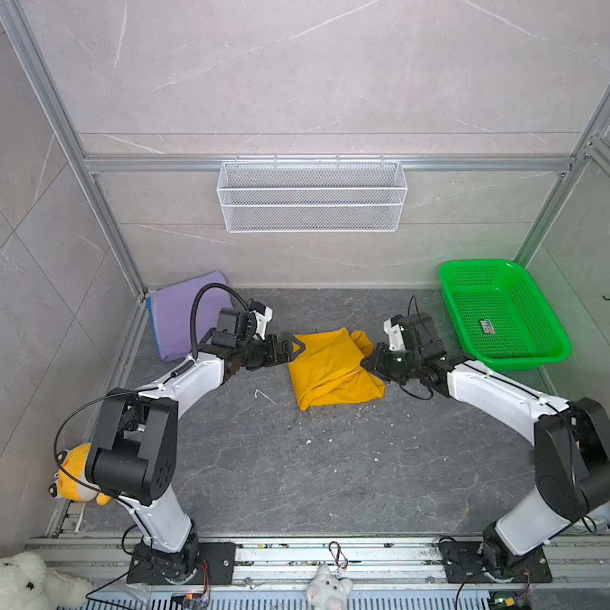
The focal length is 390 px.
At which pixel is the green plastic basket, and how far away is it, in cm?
(501, 324), 114.1 cm
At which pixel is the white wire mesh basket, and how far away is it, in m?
(250, 201), 0.900 m
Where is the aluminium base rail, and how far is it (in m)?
(260, 563), 0.762 m
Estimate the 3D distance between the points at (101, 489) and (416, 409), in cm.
71.4
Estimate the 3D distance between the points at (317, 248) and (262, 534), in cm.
75.9
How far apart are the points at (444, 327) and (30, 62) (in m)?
1.154
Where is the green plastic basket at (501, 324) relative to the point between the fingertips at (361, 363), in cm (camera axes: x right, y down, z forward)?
44.8, -9.1, 23.1
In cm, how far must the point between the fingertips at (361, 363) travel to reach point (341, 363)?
10.7
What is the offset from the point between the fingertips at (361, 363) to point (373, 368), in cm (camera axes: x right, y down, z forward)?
0.9, -0.2, -11.1
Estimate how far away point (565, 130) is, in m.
0.899
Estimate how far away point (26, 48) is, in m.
0.744
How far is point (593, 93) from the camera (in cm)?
83.3
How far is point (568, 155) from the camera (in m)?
0.940
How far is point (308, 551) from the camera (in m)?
0.777
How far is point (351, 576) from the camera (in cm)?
74.1
